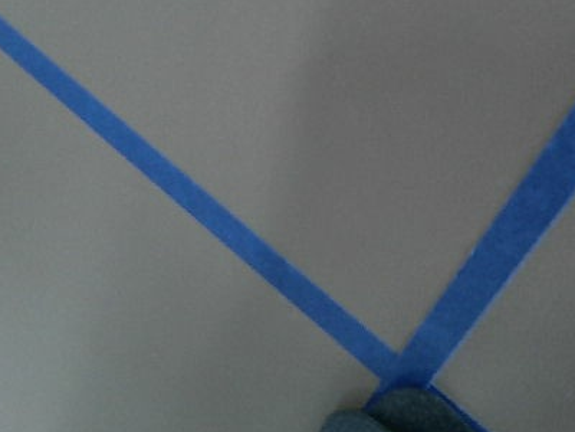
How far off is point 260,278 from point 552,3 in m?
0.104

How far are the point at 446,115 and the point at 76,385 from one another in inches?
7.10

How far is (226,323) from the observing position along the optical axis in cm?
20.0

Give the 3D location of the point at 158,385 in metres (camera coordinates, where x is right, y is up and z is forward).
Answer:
(-0.042, -0.056, 0.228)

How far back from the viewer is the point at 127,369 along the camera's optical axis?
0.771 ft

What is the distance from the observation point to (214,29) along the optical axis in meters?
0.172

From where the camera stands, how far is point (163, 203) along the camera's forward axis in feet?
0.659

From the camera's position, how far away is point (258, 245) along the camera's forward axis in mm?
184

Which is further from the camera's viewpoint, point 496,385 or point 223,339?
point 223,339

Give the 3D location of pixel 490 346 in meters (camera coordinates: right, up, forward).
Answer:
(0.047, -0.030, 0.152)

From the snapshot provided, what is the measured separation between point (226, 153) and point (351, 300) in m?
0.052

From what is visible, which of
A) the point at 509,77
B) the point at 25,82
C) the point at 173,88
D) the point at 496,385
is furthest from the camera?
the point at 25,82

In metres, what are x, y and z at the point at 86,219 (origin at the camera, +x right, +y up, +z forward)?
(-0.065, -0.001, 0.224)

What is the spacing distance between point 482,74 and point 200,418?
0.144 metres

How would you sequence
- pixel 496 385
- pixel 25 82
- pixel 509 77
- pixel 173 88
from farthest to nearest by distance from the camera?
pixel 25 82, pixel 173 88, pixel 496 385, pixel 509 77

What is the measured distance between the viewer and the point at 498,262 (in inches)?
5.68

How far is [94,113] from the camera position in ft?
0.681

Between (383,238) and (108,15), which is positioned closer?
(383,238)

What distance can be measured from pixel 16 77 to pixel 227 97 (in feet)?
0.290

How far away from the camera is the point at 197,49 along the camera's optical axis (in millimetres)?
178

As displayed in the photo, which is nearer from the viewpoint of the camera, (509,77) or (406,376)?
(509,77)

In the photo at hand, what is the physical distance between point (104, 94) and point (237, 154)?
5.1cm

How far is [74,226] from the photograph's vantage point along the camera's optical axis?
22.9 centimetres
